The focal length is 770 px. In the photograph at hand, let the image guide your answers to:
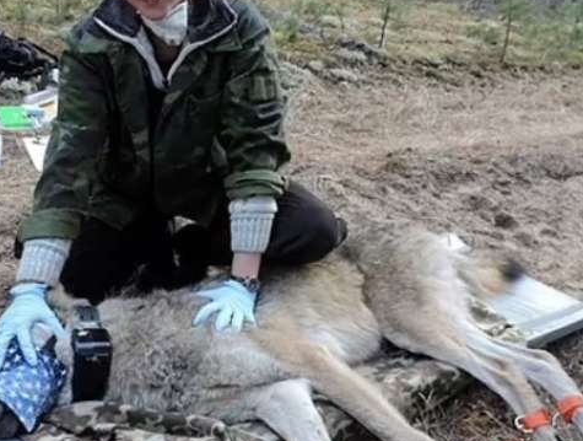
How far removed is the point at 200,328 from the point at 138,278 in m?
0.78

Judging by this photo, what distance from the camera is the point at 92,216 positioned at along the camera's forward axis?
3354 millimetres

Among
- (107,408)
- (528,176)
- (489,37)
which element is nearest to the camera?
(107,408)

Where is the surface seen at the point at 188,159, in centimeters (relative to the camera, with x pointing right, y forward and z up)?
(-43, 320, 26)

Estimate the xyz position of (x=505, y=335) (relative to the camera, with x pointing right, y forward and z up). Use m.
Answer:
(0.87, 3.23, -0.47)

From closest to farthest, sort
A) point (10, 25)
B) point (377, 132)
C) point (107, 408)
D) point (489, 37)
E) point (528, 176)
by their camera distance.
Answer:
1. point (107, 408)
2. point (528, 176)
3. point (377, 132)
4. point (10, 25)
5. point (489, 37)

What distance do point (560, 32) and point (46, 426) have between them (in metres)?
9.17

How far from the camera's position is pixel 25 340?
2683 mm

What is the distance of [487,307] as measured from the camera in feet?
11.3

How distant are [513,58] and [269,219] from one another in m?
7.79

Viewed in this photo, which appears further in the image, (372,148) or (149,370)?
(372,148)

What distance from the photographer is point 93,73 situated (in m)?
3.04

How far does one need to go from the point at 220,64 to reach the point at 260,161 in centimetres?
43

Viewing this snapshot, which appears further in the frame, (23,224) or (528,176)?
(528,176)

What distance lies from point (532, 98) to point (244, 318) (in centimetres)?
640

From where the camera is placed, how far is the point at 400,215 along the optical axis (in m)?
4.93

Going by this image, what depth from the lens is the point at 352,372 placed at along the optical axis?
277 centimetres

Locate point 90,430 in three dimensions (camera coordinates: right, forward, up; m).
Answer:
(-0.67, 2.58, -0.70)

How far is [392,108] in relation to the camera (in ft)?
24.9

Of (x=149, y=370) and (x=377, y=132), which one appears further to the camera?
(x=377, y=132)

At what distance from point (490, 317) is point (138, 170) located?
1631 millimetres

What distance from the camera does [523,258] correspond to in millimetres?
4442

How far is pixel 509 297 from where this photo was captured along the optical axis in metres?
3.68
